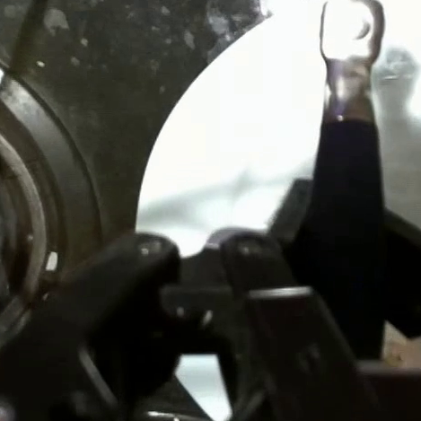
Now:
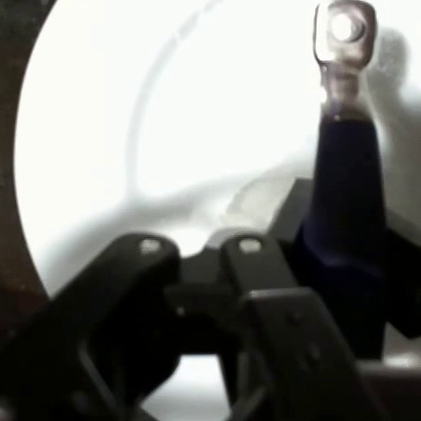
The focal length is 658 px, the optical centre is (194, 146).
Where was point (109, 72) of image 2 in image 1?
[219, 152]
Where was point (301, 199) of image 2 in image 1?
on the gripper
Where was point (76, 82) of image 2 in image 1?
[191, 159]
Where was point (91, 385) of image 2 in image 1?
on the gripper
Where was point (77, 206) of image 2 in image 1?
hidden
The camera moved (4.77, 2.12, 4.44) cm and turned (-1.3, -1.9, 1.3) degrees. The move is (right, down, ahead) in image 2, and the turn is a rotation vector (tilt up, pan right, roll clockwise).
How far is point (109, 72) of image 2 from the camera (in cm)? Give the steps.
In image 1: (219, 152)
Lens distortion: small
With the camera's turn undone = (219, 152) rotated by (1.3, 1.9, -1.3) degrees = (241, 136)
Shift in x = 241 − 109 = 132 px
Pixels from centre = 241 − 194 = 47 px
Depth = (focal length × move right − pixels from centre × move ahead) ÷ shift = (658 × 4.77 − 47 × 4.44) ÷ 132 = (3138.66 − 208.68) ÷ 132 = 2929.98 ÷ 132 = 22.2 cm
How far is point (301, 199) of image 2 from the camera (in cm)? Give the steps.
In image 1: it moves with the camera, so can't triangulate
Depth by eye ≈ 15.2 cm
